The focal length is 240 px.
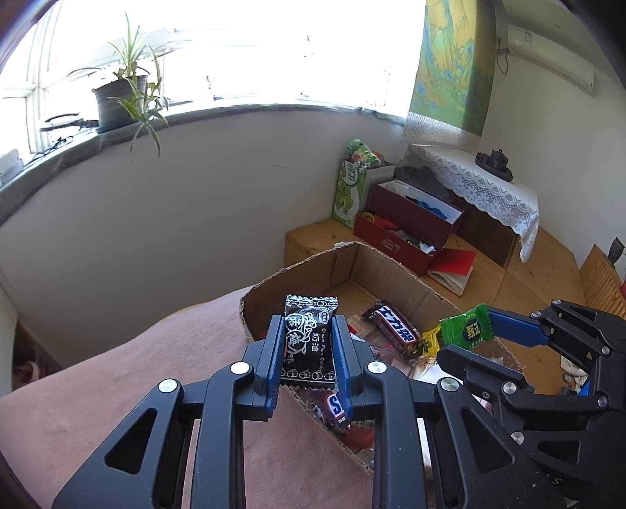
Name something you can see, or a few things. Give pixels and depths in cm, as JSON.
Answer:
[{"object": "black candy packet", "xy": [309, 340], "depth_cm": 11.2}]

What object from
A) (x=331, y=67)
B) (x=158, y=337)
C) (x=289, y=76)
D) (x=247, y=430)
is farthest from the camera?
(x=331, y=67)

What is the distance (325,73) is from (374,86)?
0.528 meters

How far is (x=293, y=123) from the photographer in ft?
1.995

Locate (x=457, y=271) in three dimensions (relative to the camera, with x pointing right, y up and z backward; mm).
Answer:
(477, -37, -666)

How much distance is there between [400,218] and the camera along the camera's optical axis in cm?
76.2

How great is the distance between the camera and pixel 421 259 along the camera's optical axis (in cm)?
69.7

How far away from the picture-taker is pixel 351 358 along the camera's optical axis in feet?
0.277

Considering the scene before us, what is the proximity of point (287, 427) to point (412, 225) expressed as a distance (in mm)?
718

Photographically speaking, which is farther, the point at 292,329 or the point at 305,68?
the point at 305,68

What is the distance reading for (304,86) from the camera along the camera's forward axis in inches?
50.40

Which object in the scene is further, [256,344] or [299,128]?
[299,128]

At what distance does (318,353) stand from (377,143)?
95.9 centimetres

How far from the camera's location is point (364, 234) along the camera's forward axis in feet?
2.733

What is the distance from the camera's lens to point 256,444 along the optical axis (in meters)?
0.159

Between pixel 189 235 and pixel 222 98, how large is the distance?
2.920ft

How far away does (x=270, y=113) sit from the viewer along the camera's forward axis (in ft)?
1.794

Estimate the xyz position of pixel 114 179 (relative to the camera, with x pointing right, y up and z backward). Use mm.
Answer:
(-423, 175, -378)
